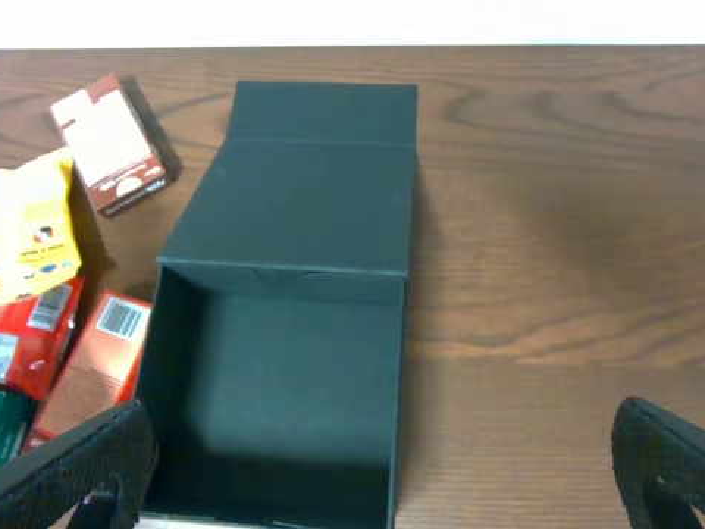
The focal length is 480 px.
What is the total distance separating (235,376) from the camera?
0.426 metres

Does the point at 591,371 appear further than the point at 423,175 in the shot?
No

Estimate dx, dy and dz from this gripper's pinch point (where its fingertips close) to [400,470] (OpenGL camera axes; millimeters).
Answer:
(35, -135, -295)

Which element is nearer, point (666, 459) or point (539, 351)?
point (666, 459)

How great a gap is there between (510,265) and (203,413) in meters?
0.304

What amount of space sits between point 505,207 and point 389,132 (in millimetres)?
142

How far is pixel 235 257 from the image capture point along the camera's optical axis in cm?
38.0

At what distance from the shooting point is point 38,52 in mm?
577

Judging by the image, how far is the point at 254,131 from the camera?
0.510 meters

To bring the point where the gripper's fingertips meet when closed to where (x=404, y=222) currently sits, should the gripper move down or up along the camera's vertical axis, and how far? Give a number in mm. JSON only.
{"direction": "up", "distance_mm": 70}

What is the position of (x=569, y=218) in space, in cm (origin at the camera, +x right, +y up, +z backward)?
(20.7, 4.4, -44.5)

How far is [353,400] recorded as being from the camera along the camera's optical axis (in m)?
0.410

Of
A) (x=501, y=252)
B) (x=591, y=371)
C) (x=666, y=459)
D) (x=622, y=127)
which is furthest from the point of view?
(x=622, y=127)

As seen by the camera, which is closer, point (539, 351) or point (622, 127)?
point (539, 351)

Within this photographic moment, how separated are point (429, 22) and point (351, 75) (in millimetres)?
100

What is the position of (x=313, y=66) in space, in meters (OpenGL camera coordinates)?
(-0.043, 0.220, -0.531)

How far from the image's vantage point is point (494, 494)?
1.234 ft

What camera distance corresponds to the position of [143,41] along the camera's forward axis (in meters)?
0.562

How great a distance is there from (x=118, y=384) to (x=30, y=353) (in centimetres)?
9.5

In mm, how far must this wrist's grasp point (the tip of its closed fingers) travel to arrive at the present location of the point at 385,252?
286

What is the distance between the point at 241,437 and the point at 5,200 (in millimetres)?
329

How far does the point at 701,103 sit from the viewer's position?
47.0cm

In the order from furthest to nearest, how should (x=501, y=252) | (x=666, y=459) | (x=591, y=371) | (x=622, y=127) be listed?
(x=622, y=127) > (x=501, y=252) > (x=591, y=371) > (x=666, y=459)

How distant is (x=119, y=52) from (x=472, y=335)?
512 mm

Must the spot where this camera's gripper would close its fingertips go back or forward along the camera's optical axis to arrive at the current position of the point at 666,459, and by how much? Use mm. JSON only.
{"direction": "back", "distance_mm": 19}

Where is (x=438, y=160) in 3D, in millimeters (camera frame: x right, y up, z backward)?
(87, 105, -478)

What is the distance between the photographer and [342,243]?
0.386 meters
